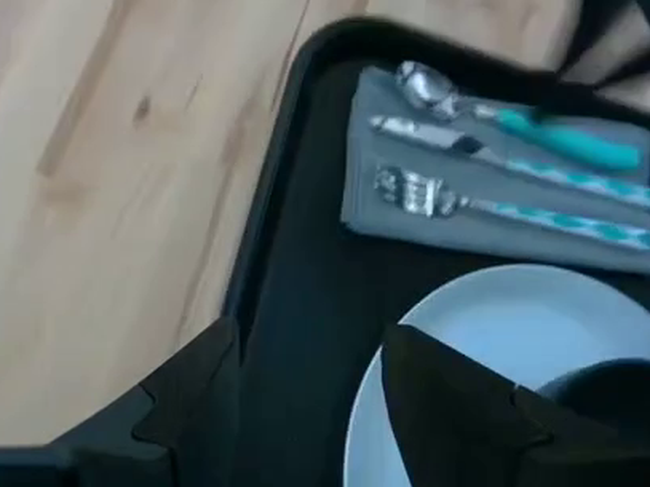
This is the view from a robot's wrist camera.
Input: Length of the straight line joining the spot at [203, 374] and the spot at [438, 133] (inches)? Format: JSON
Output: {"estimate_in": 13.9}
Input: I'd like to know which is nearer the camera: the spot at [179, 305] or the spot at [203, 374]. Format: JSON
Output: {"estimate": "spot at [203, 374]"}
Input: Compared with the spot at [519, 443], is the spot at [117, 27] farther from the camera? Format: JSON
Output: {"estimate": true}
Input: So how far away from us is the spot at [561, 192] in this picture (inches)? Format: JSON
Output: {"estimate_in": 16.3}
